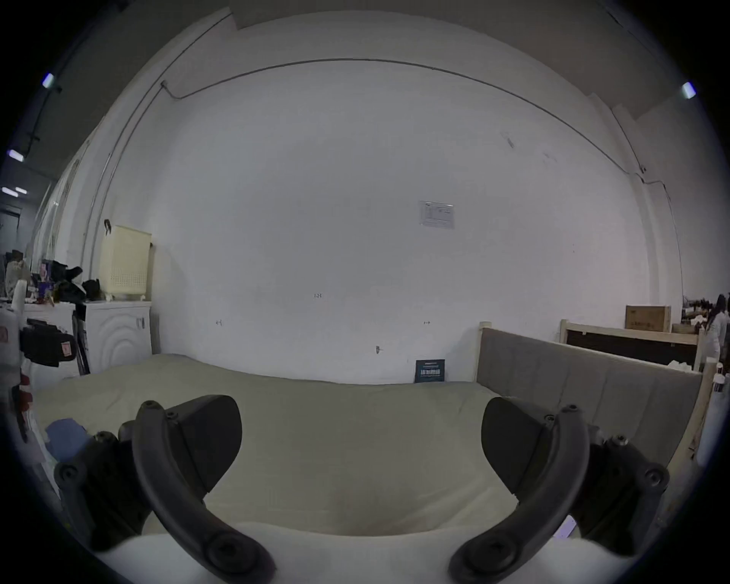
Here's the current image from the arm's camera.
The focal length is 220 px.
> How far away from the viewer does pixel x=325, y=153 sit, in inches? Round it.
47 in.
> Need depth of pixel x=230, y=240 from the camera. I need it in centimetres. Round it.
116 cm.
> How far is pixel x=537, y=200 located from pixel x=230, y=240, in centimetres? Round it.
219 cm.
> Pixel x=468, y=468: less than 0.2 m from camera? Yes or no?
No.
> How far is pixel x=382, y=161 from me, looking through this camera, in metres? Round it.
1.19 m.
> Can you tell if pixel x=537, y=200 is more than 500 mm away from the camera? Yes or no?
Yes.
